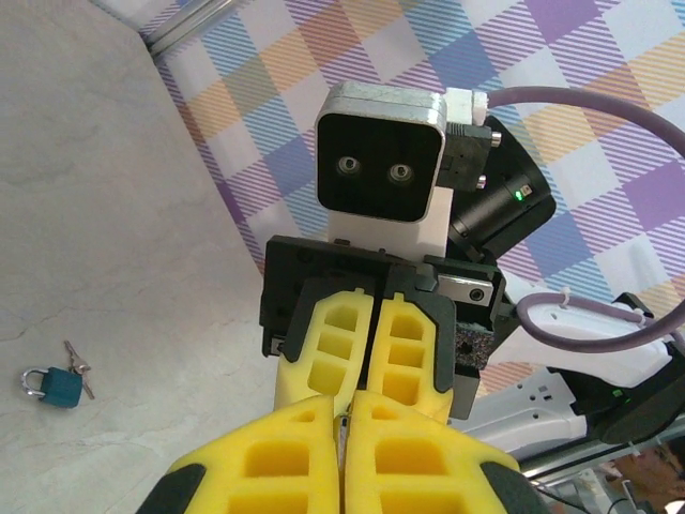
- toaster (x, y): No toaster visible
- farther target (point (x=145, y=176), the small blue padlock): point (x=145, y=176)
